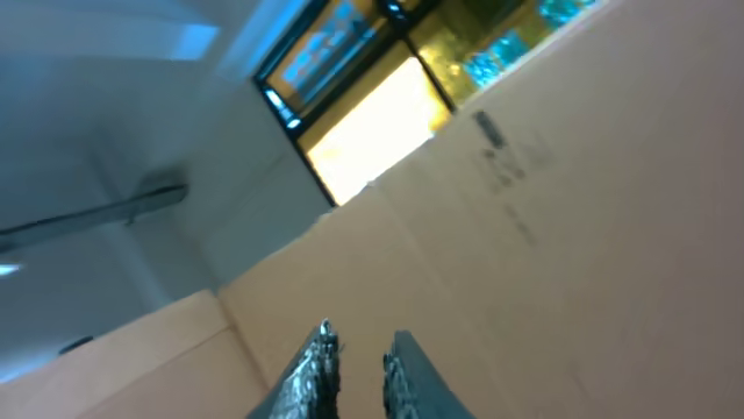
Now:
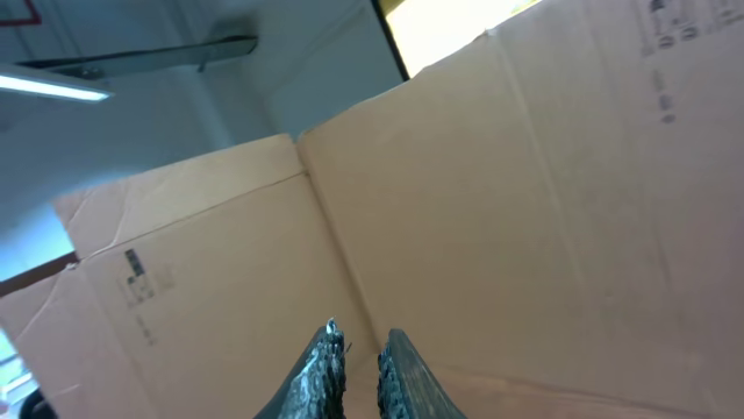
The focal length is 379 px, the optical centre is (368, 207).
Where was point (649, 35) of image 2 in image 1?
[492, 177]
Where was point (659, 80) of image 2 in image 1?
[511, 210]
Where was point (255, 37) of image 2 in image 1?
[184, 186]
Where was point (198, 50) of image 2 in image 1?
[124, 207]
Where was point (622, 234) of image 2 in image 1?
[530, 348]
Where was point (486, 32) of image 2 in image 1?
[368, 183]
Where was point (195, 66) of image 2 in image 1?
[123, 221]
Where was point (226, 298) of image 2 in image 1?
out of view
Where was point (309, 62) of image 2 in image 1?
[240, 202]
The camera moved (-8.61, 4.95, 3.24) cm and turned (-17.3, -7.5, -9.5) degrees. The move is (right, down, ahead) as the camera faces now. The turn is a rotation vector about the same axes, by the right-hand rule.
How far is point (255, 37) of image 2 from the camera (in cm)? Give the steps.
Same point in image 1: (184, 186)
Lens distortion: small
Corrected for the turn = (184, 186) rotated by (17.3, 7.5, 9.5) degrees = (246, 43)
Shift in x = 246 - 255 = -9 px, too small to triangulate
Estimated depth: about 378.3 cm
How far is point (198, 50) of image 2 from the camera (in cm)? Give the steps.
Same point in image 1: (124, 207)
Lens distortion: small
Corrected for the turn = (124, 207) rotated by (17.3, 7.5, 9.5) degrees = (190, 57)
Shift in x = 190 - 198 = -8 px, too small to triangulate
Estimated depth: about 349.7 cm
